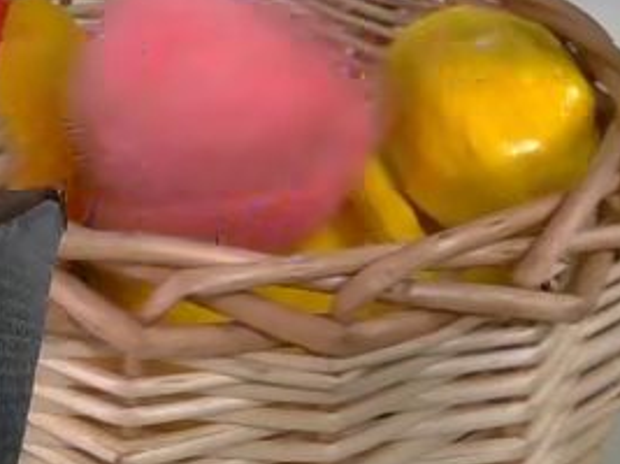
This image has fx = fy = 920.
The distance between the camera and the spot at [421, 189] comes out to 210 mm.
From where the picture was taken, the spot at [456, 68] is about 208 mm away.
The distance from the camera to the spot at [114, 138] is 160 mm.
